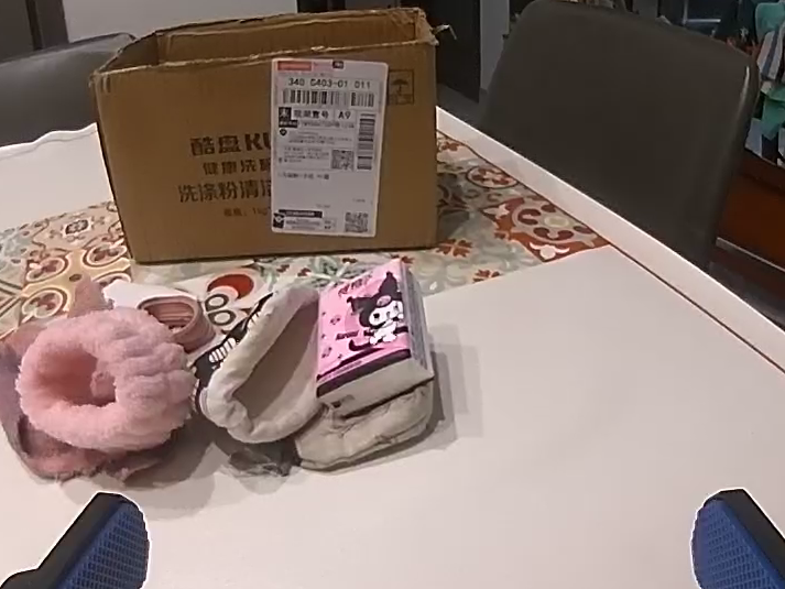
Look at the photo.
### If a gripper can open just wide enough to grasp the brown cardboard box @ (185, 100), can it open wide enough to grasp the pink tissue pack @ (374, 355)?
yes

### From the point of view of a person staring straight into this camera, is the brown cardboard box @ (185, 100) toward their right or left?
right

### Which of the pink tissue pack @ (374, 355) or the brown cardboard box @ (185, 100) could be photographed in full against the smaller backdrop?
the pink tissue pack

